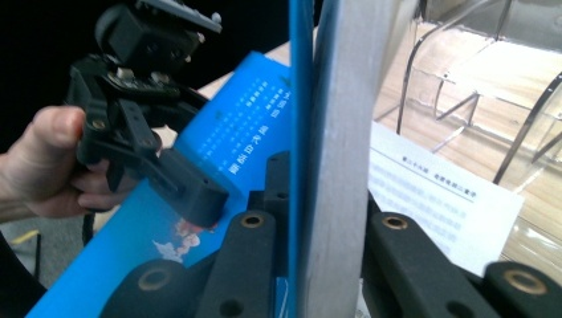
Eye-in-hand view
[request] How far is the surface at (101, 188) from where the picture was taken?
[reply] The surface at (101, 188) is at a depth of 210 mm.
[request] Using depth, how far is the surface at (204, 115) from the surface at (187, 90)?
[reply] A string stretched from the surface at (204, 115) to the surface at (187, 90) would measure 38 mm.
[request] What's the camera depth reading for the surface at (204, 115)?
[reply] The surface at (204, 115) has a depth from the camera of 195 mm.
